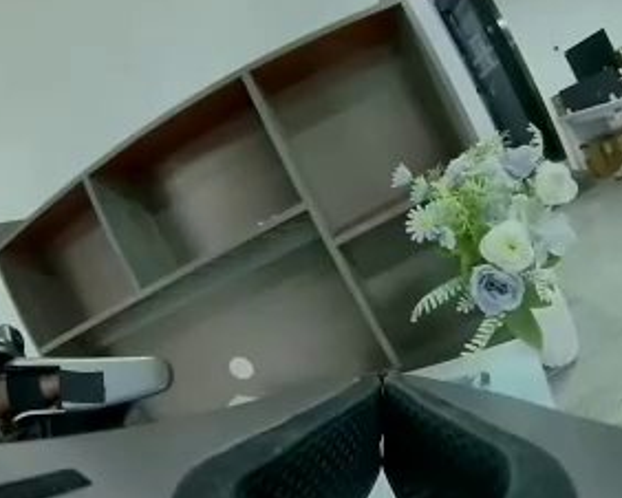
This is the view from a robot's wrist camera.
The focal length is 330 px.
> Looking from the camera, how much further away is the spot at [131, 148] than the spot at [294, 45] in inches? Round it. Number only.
3
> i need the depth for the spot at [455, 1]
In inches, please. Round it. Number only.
109
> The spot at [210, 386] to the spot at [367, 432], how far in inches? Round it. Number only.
27
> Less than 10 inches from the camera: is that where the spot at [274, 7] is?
No.
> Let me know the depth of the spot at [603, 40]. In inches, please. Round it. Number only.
67
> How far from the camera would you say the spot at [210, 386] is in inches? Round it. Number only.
28
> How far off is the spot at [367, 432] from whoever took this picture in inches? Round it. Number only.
4
